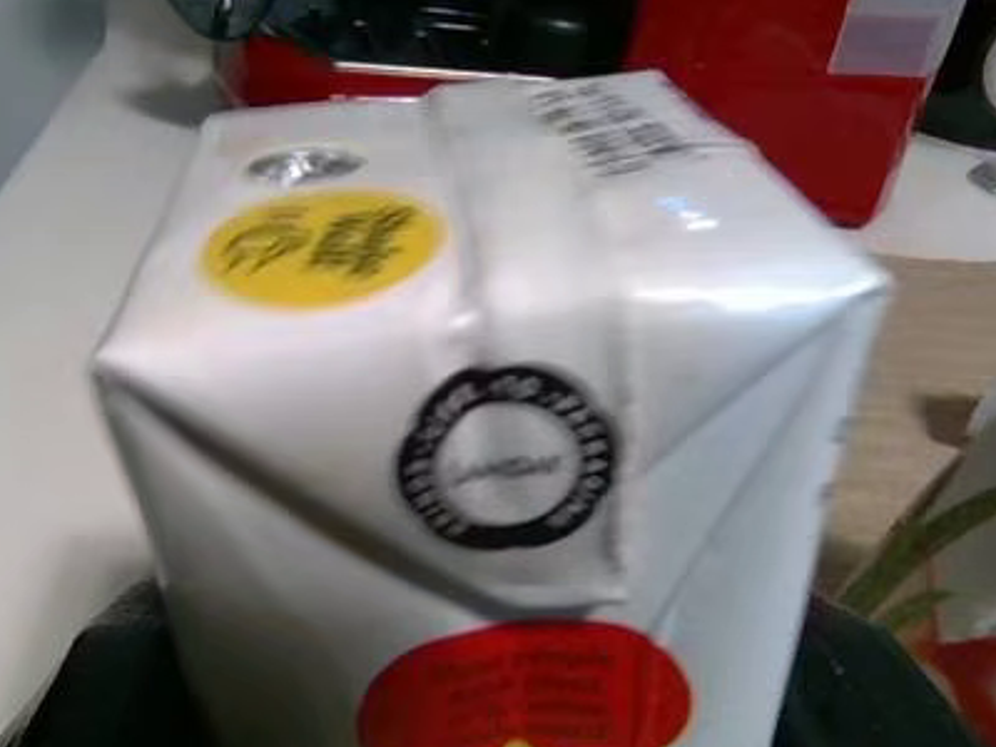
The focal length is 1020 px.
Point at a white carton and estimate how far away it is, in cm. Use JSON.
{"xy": [481, 369], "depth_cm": 5.7}
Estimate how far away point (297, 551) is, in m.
0.061
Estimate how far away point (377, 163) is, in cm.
7.7
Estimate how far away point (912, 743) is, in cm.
6.2
